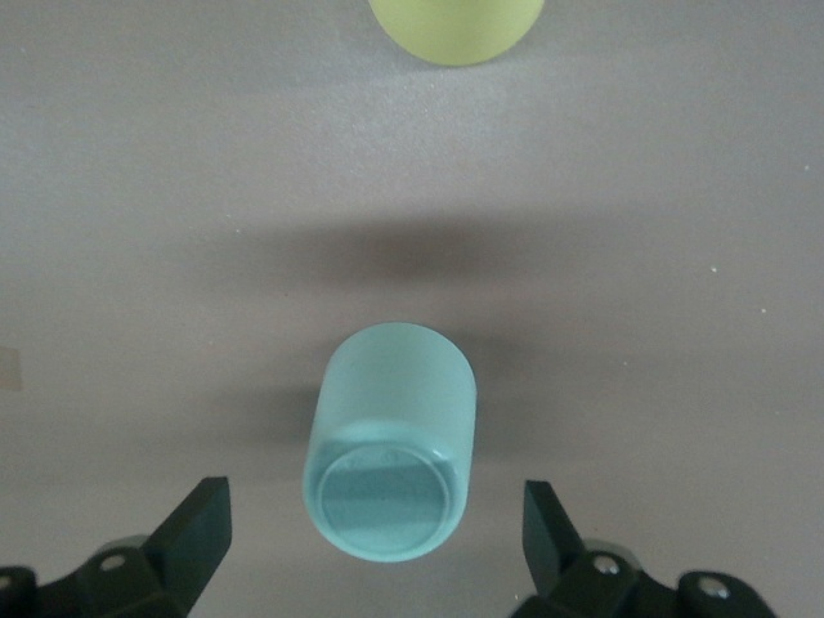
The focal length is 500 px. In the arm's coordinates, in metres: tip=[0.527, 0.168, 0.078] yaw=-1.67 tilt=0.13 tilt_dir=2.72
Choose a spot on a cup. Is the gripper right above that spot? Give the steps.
Cup: at (386, 458)
Spot straight below the gripper: (382, 489)
Gap right in the image ≈ 0.002 m
Gap up in the image ≈ 0.011 m
Image right, in the arm's axes = (cos(yaw), sin(yaw)) = (cos(-1.67), sin(-1.67)) = (-0.099, -0.995)
Image up, in the arm's axes = (-sin(yaw), cos(yaw)) = (0.995, -0.099)
Move = gap right · image right + gap up · image up = 0.002 · (-0.099, -0.995) + 0.011 · (0.995, -0.099) = (0.011, -0.003) m
Target = tip + move = (0.527, 0.168) + (0.011, -0.003) = (0.538, 0.165) m
Distance to move = √(0.011² + (-0.003)²) = 0.011 m
Lined up (within 0.02 m)? 0.011 < 0.02, so yes
